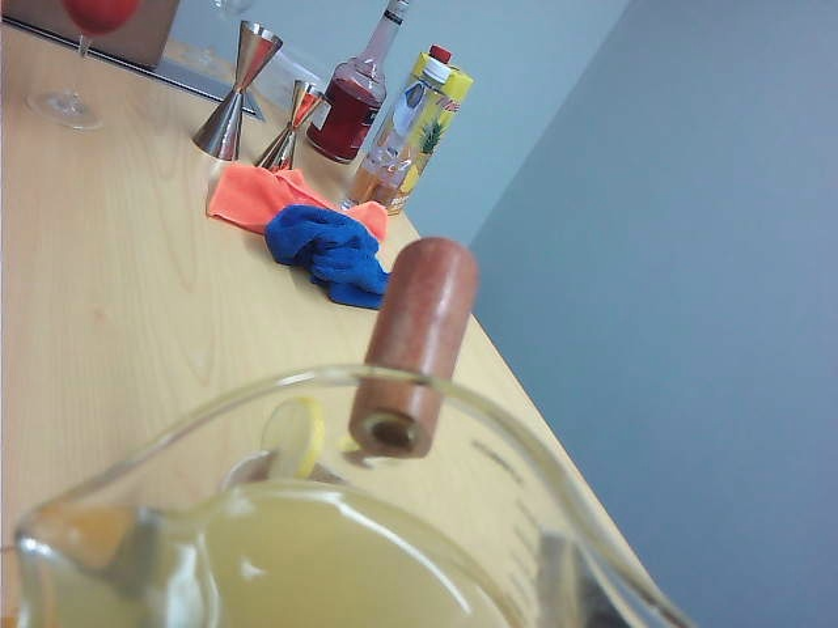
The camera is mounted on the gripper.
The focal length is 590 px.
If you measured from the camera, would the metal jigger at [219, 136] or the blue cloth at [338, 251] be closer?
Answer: the blue cloth
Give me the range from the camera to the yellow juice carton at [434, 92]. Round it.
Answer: 80 cm
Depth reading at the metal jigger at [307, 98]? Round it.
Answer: 78 cm
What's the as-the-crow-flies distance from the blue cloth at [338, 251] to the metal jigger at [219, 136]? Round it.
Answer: 27 cm
